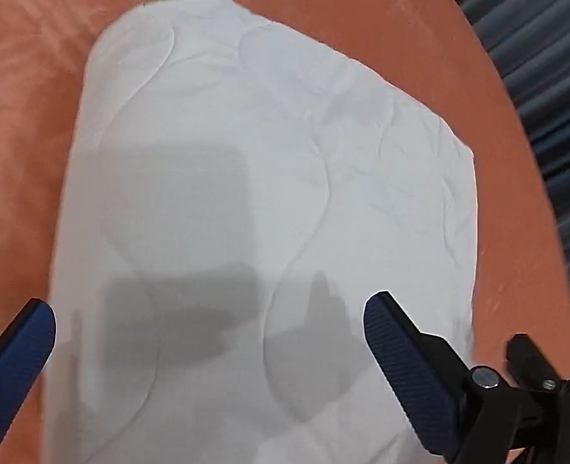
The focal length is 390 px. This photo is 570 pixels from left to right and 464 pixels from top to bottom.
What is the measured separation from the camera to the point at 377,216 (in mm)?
201

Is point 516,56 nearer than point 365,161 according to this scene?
No

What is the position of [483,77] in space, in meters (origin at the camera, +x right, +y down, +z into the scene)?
(0.564, -0.391, 0.916)

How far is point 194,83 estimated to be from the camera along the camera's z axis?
17.5cm

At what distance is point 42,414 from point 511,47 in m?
1.921

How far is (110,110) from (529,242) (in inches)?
31.19

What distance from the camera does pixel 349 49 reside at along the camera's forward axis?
467mm

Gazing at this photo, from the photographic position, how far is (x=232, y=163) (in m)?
0.166

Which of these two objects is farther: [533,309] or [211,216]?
[533,309]

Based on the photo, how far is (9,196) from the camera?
18.1cm

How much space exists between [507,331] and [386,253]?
0.438 meters

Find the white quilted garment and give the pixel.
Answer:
(258, 254)

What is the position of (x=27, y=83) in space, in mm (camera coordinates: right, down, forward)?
(-168, -97, 204)

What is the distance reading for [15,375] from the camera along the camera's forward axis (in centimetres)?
7.4

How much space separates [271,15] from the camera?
39.0cm

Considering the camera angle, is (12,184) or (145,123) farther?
(12,184)

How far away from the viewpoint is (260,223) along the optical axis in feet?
0.538

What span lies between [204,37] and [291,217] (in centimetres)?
11.0
